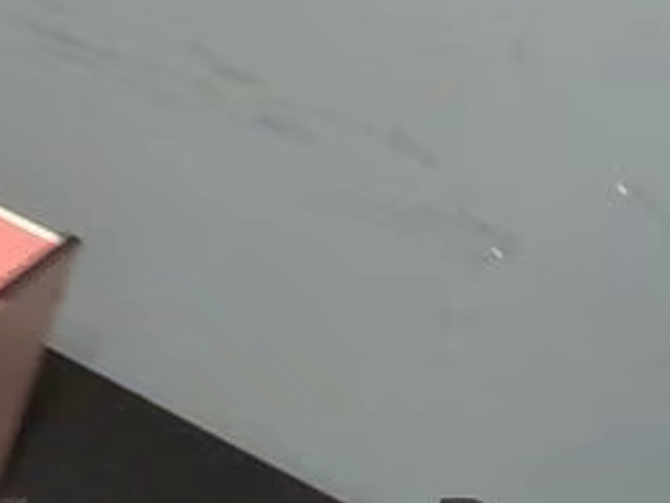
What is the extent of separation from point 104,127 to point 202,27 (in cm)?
7.7

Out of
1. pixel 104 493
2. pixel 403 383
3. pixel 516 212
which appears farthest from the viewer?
pixel 403 383

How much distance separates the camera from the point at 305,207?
0.52m

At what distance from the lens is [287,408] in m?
0.56

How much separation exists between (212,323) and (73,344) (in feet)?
0.29

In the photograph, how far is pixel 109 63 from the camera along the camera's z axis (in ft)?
1.68

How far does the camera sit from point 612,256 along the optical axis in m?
0.50

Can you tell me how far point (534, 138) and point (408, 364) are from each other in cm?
13.3

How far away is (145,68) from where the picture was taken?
1.669ft

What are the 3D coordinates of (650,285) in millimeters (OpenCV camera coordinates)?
(145, 15, 501)

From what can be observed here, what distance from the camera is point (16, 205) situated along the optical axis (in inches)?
21.59

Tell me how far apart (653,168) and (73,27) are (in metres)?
0.29

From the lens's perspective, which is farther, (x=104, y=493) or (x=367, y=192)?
(x=367, y=192)

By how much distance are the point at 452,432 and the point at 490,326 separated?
63mm

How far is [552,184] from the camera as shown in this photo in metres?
0.49

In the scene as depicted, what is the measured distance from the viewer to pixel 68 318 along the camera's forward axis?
567 mm

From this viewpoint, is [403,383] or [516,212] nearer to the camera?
[516,212]

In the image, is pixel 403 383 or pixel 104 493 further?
pixel 403 383

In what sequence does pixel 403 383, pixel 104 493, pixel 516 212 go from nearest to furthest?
1. pixel 104 493
2. pixel 516 212
3. pixel 403 383

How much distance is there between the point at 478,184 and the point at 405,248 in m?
0.05

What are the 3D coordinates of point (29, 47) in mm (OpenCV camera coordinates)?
(-161, -108, 517)

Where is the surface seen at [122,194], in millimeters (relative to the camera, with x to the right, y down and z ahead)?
(-114, -30, 534)

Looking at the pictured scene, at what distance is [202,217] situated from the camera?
1.739 ft
